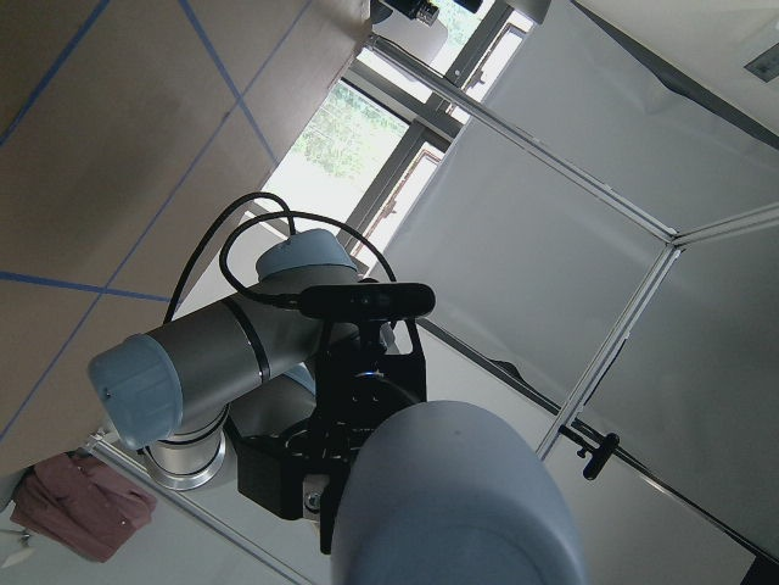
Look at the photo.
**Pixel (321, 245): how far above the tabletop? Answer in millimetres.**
333 mm

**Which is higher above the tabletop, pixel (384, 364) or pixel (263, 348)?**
pixel (384, 364)

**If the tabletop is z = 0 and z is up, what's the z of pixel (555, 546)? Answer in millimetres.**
522 mm

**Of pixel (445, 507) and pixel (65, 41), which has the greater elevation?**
pixel (445, 507)

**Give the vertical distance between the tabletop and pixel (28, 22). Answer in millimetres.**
0 mm

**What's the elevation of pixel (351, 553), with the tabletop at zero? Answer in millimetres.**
460 mm

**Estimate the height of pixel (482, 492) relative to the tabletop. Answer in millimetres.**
489 mm

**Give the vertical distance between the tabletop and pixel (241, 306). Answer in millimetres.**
316 mm

